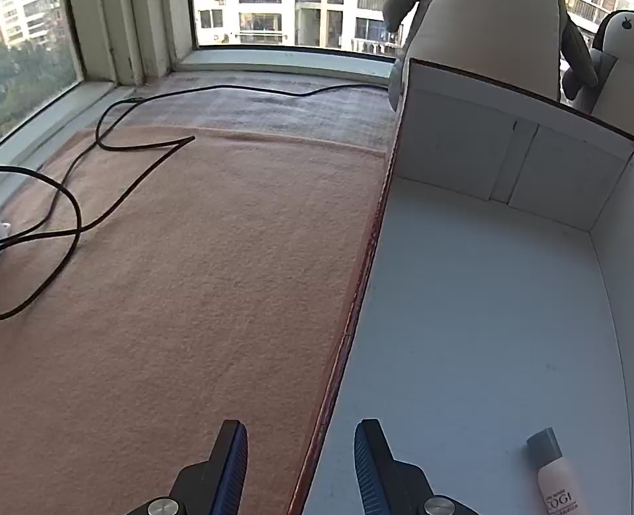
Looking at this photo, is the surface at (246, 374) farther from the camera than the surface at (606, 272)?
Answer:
no
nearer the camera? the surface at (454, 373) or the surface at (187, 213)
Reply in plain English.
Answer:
It's the surface at (454, 373).
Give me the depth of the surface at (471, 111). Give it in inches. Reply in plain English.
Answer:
Roughly 10.5in.
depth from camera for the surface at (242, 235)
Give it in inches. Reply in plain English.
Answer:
The camera is 10.6in from the surface at (242, 235).
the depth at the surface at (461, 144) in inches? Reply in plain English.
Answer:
Its depth is about 11.4in.
